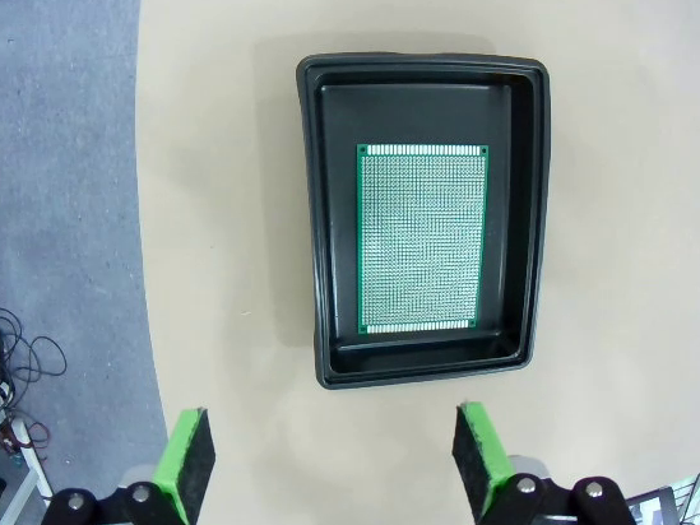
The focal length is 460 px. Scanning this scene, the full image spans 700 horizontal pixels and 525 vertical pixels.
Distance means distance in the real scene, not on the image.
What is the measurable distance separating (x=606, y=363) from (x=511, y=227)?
0.158 meters

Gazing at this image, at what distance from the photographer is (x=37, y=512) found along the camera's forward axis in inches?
56.36

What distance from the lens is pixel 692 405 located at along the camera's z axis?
14.21 inches

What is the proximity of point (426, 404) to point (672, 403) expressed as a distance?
0.264m

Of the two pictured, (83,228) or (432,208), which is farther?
(83,228)

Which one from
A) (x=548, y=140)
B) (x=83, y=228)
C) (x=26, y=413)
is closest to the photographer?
(x=548, y=140)

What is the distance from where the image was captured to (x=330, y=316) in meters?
0.264

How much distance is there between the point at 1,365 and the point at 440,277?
1.545m

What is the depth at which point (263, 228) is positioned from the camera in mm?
267

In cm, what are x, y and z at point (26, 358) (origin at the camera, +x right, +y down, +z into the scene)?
(-104.6, 30.7, 120.3)

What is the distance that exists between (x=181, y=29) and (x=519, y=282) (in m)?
0.250

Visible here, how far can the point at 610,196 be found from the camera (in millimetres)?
282

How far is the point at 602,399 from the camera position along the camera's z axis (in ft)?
1.110

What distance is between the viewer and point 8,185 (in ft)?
3.377

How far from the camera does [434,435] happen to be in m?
0.329

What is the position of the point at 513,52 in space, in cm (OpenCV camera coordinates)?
(10.0, -12.7, 24.7)

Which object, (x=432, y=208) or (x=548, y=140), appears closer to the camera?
(x=548, y=140)

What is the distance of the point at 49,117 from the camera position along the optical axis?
991 millimetres

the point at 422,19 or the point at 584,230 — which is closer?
the point at 422,19

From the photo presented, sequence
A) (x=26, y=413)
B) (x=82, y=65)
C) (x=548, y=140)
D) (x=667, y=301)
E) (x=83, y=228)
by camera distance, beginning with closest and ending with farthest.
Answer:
(x=548, y=140)
(x=667, y=301)
(x=82, y=65)
(x=83, y=228)
(x=26, y=413)

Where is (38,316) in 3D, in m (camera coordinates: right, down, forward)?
(-0.943, 0.160, 1.165)

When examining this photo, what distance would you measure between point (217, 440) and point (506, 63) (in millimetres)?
313

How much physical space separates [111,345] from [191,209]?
1.170 m
